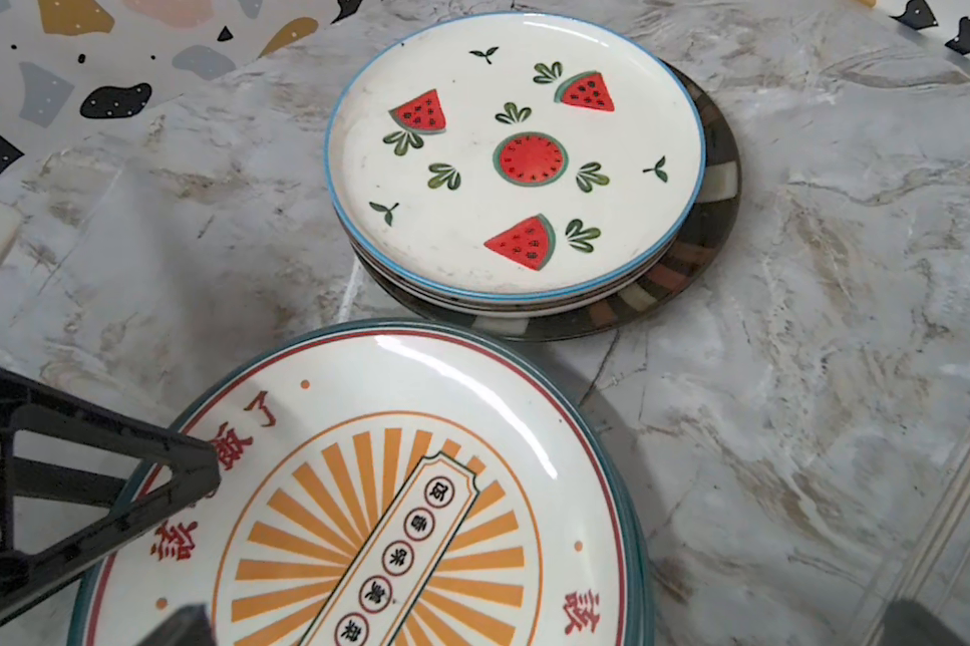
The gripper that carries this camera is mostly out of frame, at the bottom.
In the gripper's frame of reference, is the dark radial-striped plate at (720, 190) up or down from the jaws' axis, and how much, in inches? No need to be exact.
2 in down.

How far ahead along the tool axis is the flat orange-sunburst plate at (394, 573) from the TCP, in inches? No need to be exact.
5 in.

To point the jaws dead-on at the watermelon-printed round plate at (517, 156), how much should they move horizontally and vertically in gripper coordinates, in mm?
21 mm left, then 34 mm down.

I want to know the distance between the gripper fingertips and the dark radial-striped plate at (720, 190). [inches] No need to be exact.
12 in.

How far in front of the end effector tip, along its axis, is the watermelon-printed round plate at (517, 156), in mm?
295 mm.

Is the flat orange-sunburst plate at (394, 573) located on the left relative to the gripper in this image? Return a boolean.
True

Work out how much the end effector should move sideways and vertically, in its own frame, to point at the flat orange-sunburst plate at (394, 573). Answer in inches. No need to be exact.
2 in left, then 5 in down.

